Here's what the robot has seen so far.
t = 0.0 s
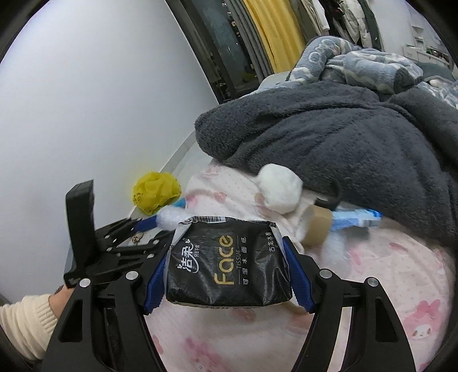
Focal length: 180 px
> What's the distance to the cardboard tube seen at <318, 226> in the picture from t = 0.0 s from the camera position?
The depth is 14.8 centimeters.
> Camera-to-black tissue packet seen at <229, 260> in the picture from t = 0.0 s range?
That's 9.2 centimeters.
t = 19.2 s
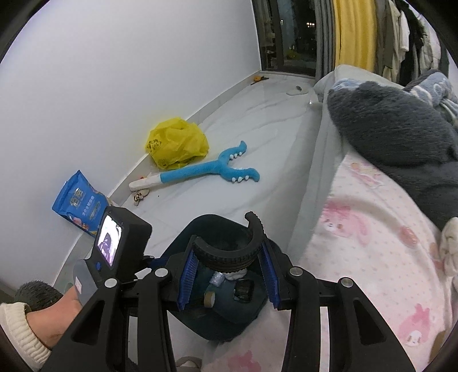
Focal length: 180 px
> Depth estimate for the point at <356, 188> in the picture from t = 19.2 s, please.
16.0 centimeters.
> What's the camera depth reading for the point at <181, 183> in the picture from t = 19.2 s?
85.5 centimeters or so.
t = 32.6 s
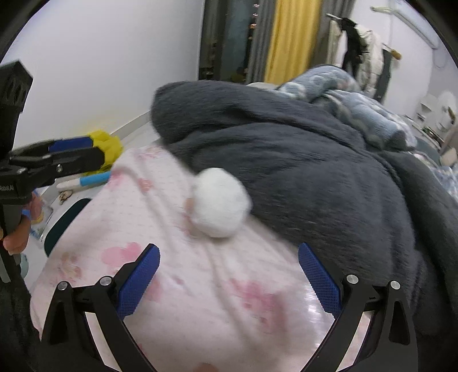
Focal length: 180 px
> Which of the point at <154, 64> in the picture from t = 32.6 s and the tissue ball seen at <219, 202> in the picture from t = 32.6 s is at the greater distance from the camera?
The point at <154, 64> in the picture from t = 32.6 s is deeper.
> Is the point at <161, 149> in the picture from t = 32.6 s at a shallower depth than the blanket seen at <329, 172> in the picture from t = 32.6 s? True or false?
false
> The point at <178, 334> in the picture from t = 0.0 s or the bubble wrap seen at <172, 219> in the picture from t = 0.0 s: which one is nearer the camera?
The closer one is the point at <178, 334> in the picture from t = 0.0 s.
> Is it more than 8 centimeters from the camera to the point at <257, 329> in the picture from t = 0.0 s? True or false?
true
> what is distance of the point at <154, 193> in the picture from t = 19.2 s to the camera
Depth: 84.7 centimeters.
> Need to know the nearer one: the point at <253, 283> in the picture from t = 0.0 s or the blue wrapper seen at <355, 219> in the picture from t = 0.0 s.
Looks like the point at <253, 283> in the picture from t = 0.0 s.
